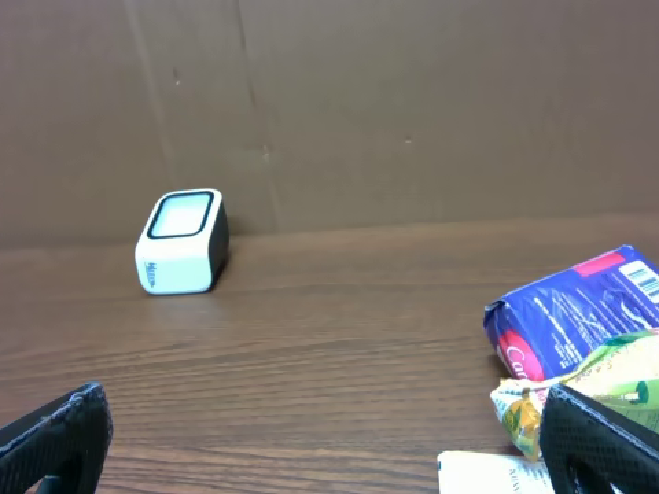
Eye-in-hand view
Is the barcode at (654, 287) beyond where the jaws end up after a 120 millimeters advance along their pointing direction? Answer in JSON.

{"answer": true}

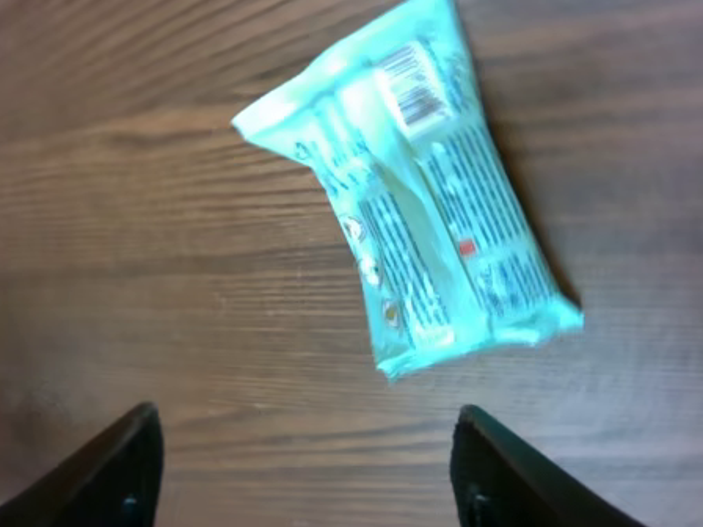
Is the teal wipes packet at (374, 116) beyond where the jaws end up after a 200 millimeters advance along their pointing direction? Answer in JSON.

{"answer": false}

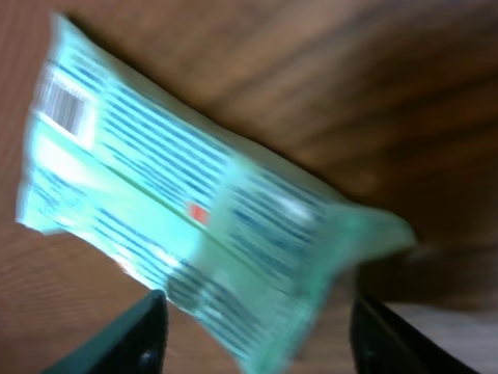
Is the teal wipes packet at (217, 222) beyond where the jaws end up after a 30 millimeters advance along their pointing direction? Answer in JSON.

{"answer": false}

